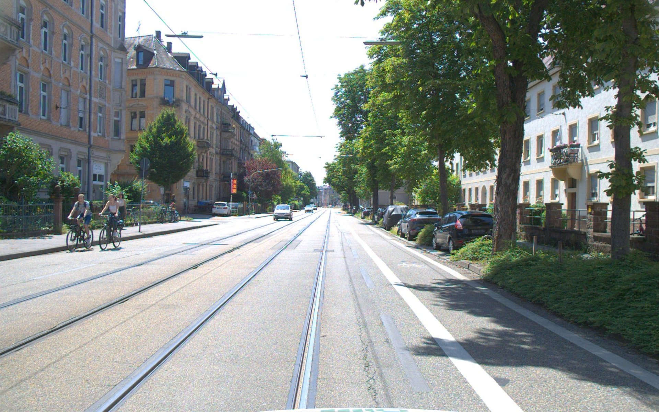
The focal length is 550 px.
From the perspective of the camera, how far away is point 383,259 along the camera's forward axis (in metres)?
16.3

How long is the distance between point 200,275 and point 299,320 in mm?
4736

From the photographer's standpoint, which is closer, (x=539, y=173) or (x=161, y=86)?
(x=539, y=173)

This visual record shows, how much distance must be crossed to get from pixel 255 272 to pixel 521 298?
5626 millimetres

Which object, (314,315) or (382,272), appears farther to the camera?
(382,272)

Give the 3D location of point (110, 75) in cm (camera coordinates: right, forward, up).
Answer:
(-1722, 4247, 932)

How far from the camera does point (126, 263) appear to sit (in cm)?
1359

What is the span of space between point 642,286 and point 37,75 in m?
34.0

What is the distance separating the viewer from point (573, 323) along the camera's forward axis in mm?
7740

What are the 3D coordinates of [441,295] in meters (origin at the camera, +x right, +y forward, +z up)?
(1.89, 9.84, -1.56)

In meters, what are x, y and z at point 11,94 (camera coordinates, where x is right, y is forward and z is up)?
(-16.31, 27.93, 5.21)

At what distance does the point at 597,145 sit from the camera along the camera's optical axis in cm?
3080

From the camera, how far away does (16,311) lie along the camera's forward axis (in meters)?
7.47

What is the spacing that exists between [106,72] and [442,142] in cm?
2891

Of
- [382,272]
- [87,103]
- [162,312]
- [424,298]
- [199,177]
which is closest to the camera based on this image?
[162,312]

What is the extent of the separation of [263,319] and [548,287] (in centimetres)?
487

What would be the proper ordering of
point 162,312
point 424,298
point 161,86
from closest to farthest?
point 162,312 → point 424,298 → point 161,86

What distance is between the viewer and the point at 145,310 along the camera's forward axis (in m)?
7.71

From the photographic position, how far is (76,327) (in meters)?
6.52

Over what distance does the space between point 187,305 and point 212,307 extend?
0.42 meters

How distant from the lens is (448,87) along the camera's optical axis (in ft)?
71.5

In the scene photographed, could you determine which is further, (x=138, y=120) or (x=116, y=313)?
(x=138, y=120)

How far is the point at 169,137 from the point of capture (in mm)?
47961
